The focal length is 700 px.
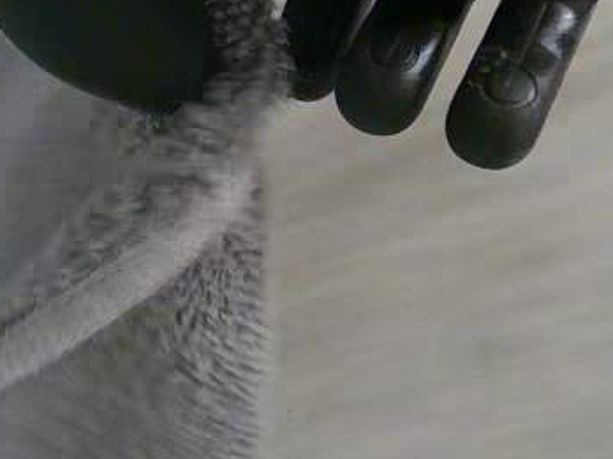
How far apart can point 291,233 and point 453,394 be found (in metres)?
0.190

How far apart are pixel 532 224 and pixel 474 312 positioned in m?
0.090

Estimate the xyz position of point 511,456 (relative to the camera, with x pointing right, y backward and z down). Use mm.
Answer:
(159, -565, 175)

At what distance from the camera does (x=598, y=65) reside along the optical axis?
0.612 m

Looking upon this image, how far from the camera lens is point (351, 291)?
607 mm

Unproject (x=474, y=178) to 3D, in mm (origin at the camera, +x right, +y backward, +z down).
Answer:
(146, -610, -45)

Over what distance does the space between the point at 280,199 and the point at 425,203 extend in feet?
0.422

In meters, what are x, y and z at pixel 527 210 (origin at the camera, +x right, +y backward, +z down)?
(0.187, -0.598, -0.017)

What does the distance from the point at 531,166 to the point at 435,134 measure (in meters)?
0.086

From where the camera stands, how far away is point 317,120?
2.102 feet

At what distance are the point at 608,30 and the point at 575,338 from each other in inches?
10.80

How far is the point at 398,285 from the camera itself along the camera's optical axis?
60.2 centimetres

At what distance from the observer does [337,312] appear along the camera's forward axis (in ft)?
1.988

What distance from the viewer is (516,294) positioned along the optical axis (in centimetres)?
58.7

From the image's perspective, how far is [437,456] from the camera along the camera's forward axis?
1.882 feet

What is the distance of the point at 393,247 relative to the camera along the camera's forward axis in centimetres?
60.9

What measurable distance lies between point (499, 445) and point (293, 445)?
0.163 m

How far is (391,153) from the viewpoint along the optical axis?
0.625m
